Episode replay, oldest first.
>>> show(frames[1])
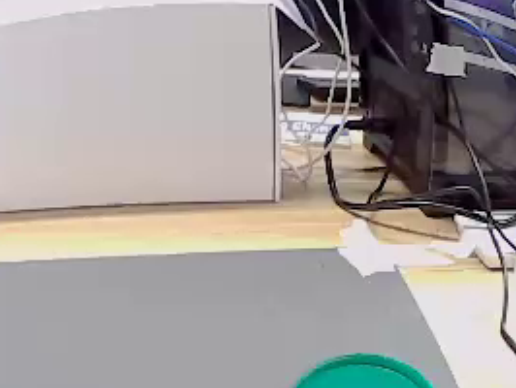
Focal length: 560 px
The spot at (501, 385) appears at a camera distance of 28 cm.
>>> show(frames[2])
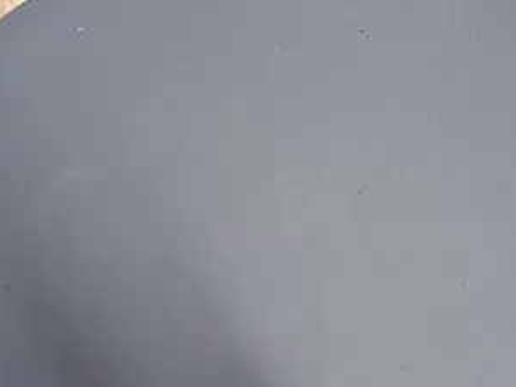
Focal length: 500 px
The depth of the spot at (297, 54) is 13 cm.
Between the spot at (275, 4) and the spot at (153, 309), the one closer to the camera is the spot at (153, 309).
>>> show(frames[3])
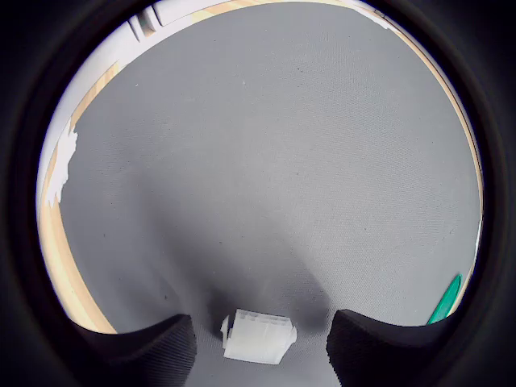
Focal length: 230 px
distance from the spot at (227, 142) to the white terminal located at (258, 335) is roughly 8 cm
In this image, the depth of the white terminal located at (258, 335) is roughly 7 cm.
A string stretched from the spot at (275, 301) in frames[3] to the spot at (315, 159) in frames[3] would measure 6 cm.
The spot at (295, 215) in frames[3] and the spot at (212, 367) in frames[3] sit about 9 cm from each other.
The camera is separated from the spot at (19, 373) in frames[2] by 11 cm.
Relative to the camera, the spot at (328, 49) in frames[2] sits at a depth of 14 cm.
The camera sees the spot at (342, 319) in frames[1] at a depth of 35 cm.
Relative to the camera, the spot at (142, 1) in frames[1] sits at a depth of 43 cm.
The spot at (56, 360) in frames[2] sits 11 cm from the camera.
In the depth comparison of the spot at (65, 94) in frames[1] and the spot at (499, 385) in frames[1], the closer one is the spot at (499, 385) in frames[1].
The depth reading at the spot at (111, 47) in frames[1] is 44 cm.
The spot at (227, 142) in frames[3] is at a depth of 9 cm.
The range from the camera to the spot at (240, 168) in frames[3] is 9 cm.
